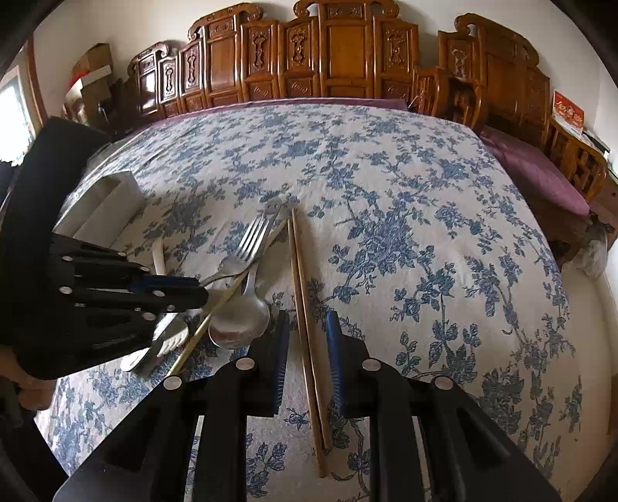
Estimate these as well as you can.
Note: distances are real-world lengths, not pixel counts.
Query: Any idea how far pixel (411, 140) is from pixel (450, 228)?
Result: 21.8 cm.
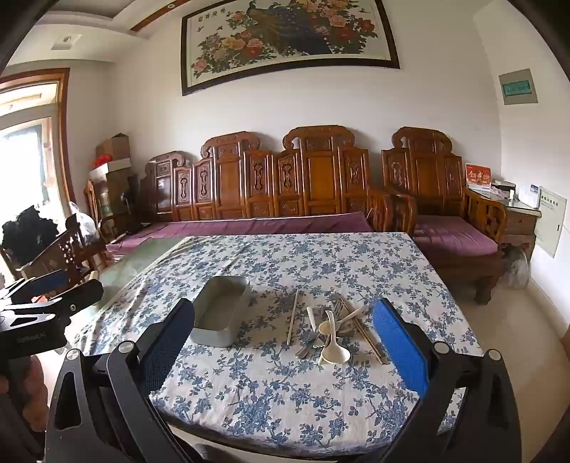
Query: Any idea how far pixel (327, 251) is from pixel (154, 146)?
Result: 193.8 cm.
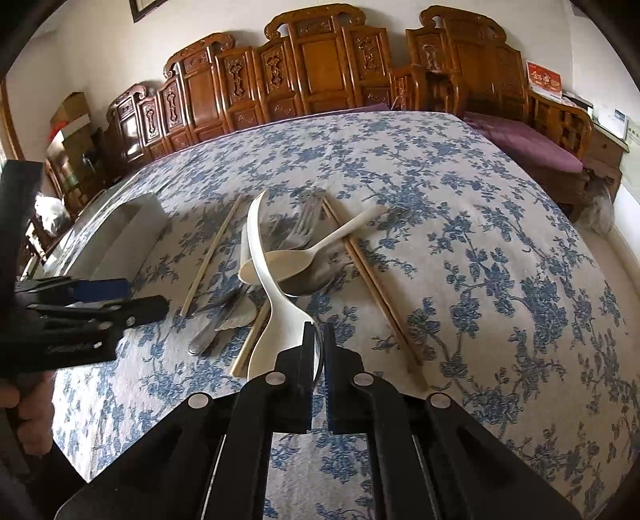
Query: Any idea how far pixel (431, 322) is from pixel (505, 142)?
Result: 79.1 cm.
